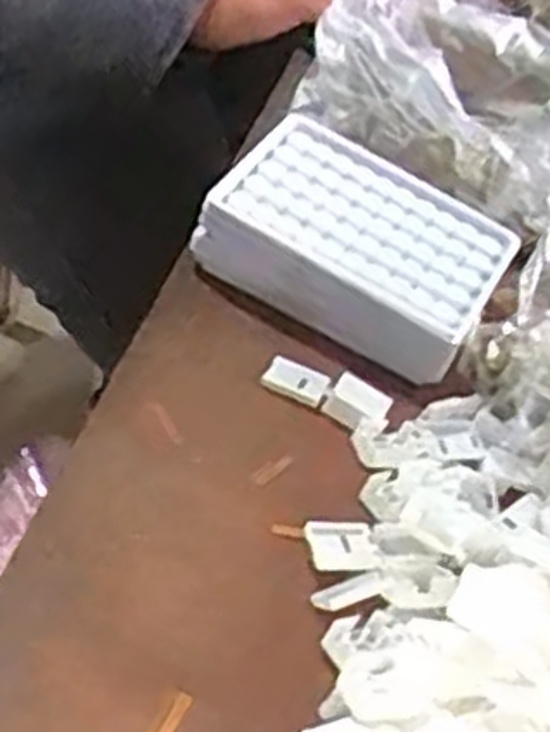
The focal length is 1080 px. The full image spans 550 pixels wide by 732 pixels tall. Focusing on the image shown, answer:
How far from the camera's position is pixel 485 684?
1.145 feet

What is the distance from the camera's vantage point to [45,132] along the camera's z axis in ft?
2.651

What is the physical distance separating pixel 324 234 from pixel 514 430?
0.125m

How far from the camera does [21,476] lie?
0.865 metres

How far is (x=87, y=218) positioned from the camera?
825 mm

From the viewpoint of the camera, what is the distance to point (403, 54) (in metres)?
0.583

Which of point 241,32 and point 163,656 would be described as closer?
point 163,656

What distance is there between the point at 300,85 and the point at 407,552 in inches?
12.66

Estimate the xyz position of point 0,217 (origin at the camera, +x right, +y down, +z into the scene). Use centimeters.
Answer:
(-22.2, -11.9, 87.7)

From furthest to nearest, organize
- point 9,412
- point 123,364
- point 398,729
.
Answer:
point 9,412
point 123,364
point 398,729

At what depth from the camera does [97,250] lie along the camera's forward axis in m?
0.834

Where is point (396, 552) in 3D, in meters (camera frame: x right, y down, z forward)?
(0.047, 0.073, 0.418)

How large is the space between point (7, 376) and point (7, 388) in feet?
0.056

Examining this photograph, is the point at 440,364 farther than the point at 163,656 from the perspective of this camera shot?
Yes

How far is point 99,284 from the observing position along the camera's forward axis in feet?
2.779

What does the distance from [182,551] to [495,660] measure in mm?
122

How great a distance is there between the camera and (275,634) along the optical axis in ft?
1.264

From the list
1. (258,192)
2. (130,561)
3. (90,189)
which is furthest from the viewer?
(90,189)

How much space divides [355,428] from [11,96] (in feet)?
1.562

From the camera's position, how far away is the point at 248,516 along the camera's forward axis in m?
0.421

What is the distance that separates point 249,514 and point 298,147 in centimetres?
21.1

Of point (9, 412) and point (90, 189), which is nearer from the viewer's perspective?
point (90, 189)

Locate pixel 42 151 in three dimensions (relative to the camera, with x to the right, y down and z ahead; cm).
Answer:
(-17.4, -15.9, 81.9)
